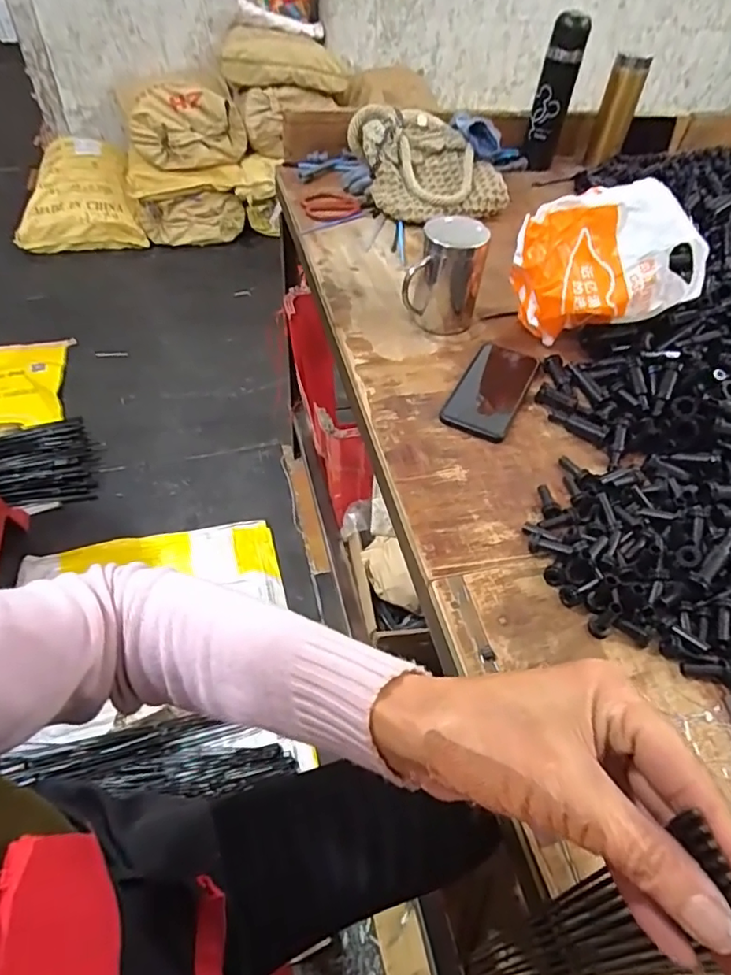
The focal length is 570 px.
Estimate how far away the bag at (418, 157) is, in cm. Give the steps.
Endpoints: (367, 104), (482, 218)
Real size: about 26.6 cm
Size in pixels = sqrt((482 - 367)^2 + (218 - 104)^2) = 162 px
Depth = focal length * real size / size in pixels = 570 * 26.6 / 162 = 93.6 cm
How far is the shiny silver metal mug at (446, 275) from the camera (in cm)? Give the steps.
Endpoints: (457, 215), (429, 333)
Real size: about 15.1 cm
Size in pixels = sqrt((457 - 429)^2 + (333 - 215)^2) = 121 px
Depth = focal length * real size / size in pixels = 570 * 15.1 / 121 = 71.1 cm
